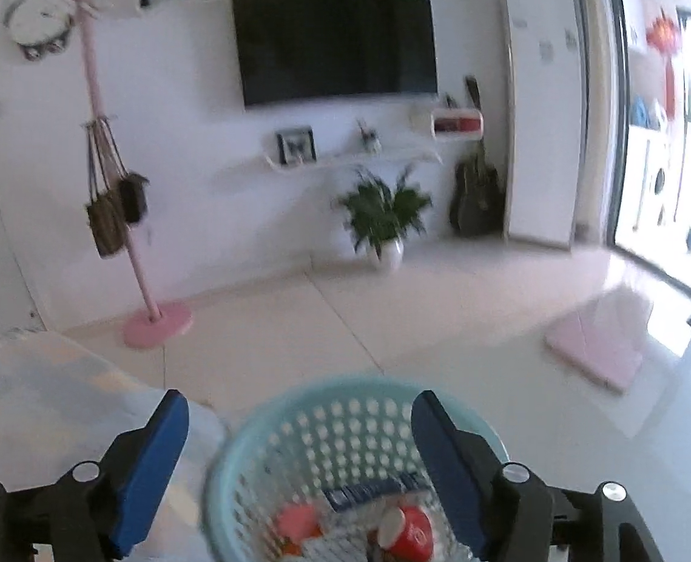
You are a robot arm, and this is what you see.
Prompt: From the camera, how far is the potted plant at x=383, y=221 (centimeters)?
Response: About 176.5 cm from the camera.

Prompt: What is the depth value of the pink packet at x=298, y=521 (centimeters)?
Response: 35.5 cm, roughly.

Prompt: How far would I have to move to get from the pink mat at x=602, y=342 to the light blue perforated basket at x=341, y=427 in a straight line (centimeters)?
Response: 73.1 cm

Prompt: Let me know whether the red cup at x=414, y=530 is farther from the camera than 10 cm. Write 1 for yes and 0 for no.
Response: 1

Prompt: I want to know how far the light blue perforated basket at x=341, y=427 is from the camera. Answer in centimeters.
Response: The depth is 40.1 cm.

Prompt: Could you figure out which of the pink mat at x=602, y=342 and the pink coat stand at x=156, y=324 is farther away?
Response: The pink coat stand, I'd say.

